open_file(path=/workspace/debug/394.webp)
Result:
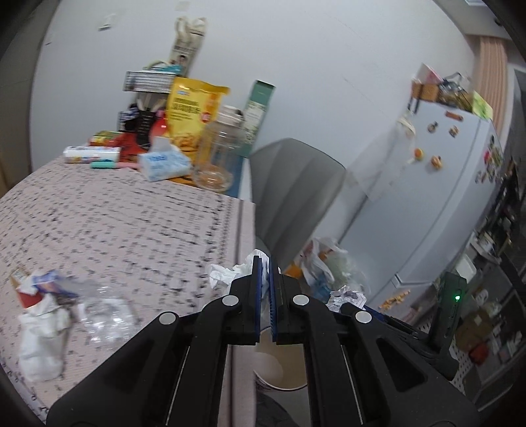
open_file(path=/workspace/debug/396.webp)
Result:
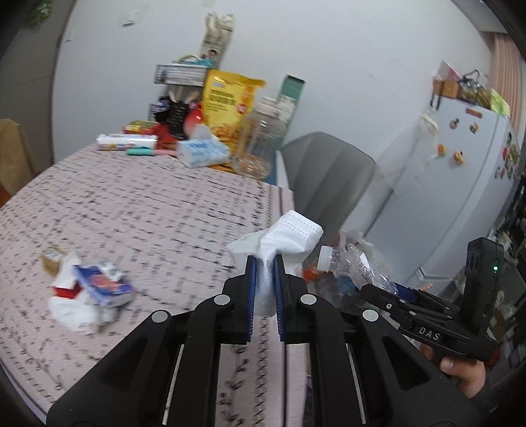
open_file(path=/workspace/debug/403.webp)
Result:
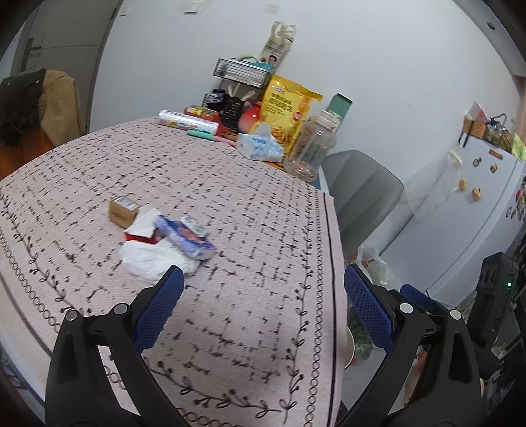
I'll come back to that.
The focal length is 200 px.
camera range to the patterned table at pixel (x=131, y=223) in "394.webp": 33.5 centimeters
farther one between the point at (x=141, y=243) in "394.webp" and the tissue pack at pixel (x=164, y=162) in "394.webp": the tissue pack at pixel (x=164, y=162) in "394.webp"
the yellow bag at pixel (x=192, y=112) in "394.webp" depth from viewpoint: 58.9 centimeters
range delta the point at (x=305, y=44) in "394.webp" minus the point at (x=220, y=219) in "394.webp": 24.0 centimeters
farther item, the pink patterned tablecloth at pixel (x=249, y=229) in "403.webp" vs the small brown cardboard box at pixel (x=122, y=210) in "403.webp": the pink patterned tablecloth
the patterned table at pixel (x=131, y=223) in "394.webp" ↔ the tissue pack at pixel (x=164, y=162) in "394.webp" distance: 21.1 centimeters
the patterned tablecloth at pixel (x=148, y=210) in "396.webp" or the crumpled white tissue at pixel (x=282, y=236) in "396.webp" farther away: the patterned tablecloth
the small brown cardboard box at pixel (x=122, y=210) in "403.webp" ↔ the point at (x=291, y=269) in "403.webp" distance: 25.7 centimeters
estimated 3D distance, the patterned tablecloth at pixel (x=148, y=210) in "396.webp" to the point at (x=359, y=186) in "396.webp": 63.6 centimeters
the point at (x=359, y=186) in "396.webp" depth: 64.2 centimeters
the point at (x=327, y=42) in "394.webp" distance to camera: 67.8 centimeters
